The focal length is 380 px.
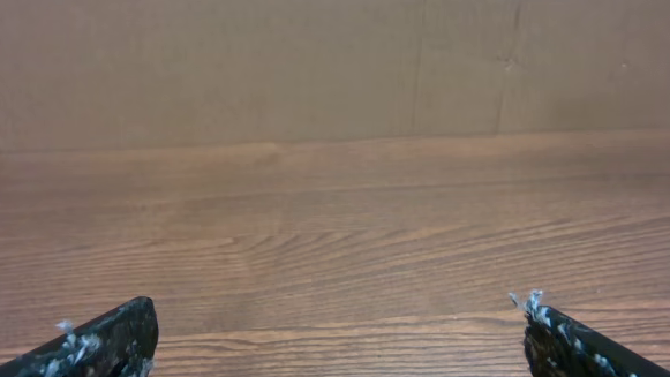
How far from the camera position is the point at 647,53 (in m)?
0.577

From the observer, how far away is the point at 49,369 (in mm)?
63

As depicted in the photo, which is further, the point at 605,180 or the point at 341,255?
the point at 605,180

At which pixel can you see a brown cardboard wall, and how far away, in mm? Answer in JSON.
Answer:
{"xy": [325, 59], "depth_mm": 566}

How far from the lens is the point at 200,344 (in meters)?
0.290

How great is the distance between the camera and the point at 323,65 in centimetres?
56.9

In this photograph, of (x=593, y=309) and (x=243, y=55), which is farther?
(x=243, y=55)

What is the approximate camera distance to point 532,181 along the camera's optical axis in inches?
19.18

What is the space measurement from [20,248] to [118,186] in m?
0.133

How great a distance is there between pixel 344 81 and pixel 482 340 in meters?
0.424

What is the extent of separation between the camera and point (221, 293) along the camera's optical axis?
33.4cm

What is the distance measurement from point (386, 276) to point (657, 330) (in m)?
0.217

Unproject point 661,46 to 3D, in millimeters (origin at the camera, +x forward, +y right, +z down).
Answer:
(573, 522, -227)

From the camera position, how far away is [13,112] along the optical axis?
0.587m

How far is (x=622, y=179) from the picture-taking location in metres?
0.486

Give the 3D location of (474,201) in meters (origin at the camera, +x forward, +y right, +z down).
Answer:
(0.450, 0.170, 0.015)

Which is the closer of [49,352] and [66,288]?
[49,352]

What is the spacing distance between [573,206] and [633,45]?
0.342 metres
